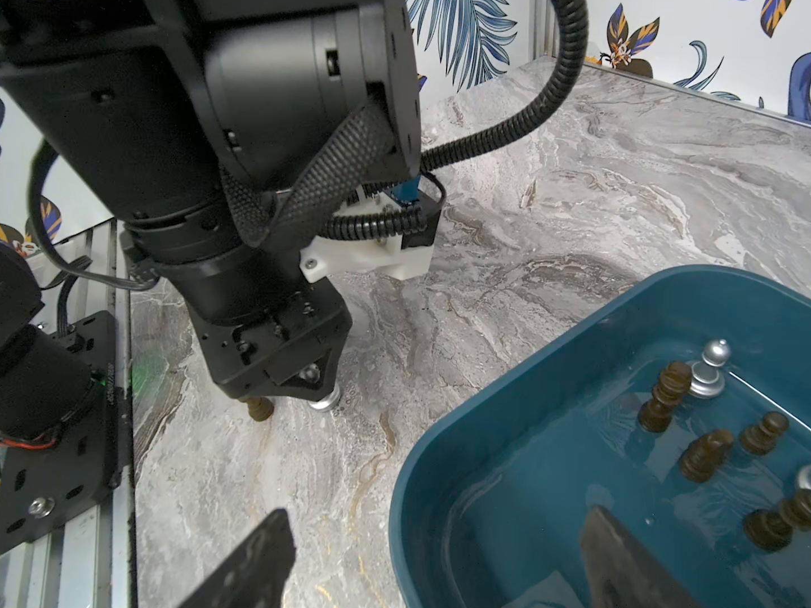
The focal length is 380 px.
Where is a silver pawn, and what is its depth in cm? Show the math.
Location: (707, 386)
Edge pixels: (703, 398), (713, 340)
Size in the image = √((713 - 703)² + (398 - 340)²) = 59 px
True size ≈ 3.6 cm
Depth = focal length × true size / size in the image = 380 × 3.6 / 59 = 23.2 cm
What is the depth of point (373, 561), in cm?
21.0
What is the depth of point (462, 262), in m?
0.357
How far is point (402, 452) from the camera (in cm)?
24.8
